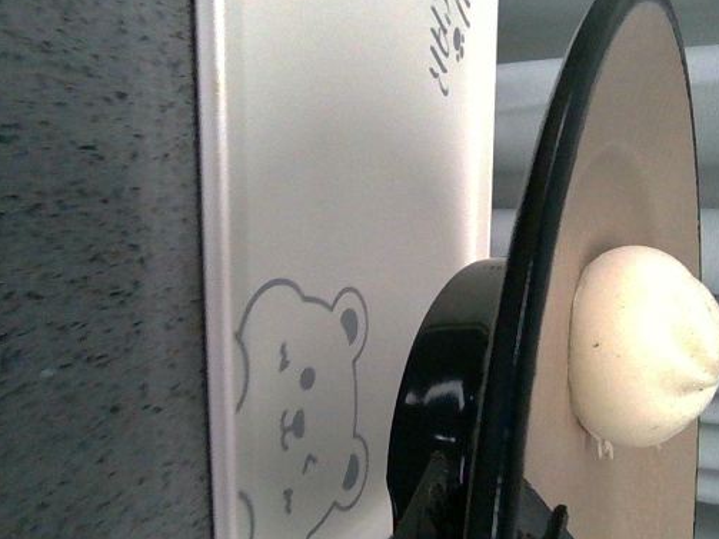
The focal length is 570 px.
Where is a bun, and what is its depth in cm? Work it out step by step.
Location: (651, 349)
Edge pixels: (648, 248), (648, 446)
Span in pixels = 446 - 248 = 198 px
True span ≈ 5.3 cm
Distance from the camera = focal length * true span / span in pixels = 570 * 5.3 / 198 = 15.3 cm
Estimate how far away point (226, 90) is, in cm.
15.4
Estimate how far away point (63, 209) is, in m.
0.128
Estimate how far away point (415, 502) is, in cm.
8.3
